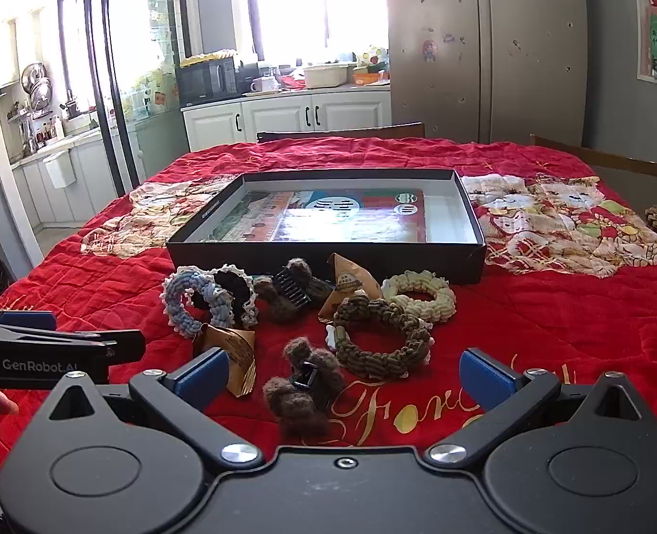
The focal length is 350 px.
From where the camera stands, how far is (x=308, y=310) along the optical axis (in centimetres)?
30.4

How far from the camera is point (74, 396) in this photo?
67mm

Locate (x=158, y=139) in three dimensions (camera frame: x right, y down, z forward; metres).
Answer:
(-1.151, -0.849, 2.098)

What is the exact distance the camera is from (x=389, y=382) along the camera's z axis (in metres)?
0.229

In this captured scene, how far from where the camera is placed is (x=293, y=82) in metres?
1.985

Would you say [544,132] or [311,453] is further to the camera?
[544,132]

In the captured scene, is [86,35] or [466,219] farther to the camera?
[86,35]

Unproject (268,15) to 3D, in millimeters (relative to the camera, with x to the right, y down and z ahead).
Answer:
(-446, -1775, 2035)

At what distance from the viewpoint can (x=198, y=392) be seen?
0.096 m

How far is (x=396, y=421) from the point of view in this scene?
0.201m

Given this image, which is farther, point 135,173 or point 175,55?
point 175,55

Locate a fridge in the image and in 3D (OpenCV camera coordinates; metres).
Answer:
(482, 49), at (0.637, -0.919, 1.195)

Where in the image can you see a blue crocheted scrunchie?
[188,300]

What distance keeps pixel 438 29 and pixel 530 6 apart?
0.443 m

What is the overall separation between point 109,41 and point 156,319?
6.558 feet

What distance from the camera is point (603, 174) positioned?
1.902 feet

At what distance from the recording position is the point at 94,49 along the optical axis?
1349mm

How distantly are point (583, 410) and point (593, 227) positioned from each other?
435 mm

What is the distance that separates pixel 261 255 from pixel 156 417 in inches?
10.77

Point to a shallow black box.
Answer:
(324, 261)
